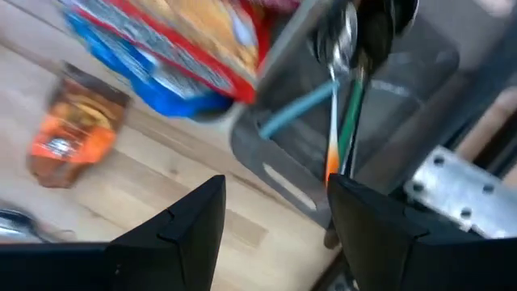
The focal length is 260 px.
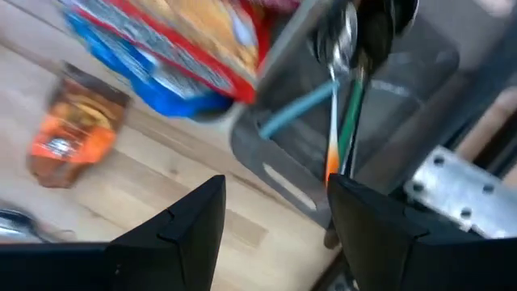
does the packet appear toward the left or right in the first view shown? left
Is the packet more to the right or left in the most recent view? left
